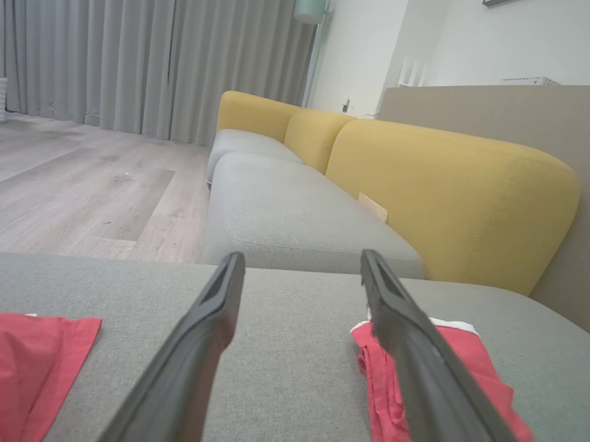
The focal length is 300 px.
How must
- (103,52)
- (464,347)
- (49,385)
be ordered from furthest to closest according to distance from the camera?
(103,52), (464,347), (49,385)

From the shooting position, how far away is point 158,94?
335.0 centimetres

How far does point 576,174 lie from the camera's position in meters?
0.745

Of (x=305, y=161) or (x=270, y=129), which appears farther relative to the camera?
(x=270, y=129)

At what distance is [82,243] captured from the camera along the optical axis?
1109 millimetres

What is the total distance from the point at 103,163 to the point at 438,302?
7.514 feet

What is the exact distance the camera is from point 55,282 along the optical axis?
34.5 cm

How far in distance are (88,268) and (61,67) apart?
3770mm

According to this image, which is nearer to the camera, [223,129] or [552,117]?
[552,117]

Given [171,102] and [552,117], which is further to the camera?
[171,102]

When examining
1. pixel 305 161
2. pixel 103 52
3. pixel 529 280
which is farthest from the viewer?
pixel 103 52

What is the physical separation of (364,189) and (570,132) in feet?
2.238

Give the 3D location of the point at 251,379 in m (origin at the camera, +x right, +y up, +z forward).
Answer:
(-0.039, -0.144, 0.265)

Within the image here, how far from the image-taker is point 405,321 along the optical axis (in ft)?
0.234

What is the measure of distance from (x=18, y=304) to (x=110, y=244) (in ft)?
3.107

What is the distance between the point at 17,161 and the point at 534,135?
100.36 inches

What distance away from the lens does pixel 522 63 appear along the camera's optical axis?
1.271 metres

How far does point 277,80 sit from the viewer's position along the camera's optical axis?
11.763 ft

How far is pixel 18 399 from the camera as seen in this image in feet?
0.558

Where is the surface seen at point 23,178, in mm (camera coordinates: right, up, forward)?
(-1401, 222, 1535)

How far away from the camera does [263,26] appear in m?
3.356

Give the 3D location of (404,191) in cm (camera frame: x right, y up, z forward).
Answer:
(37.2, 9.8, 101.3)

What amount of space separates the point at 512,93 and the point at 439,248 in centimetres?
66.2
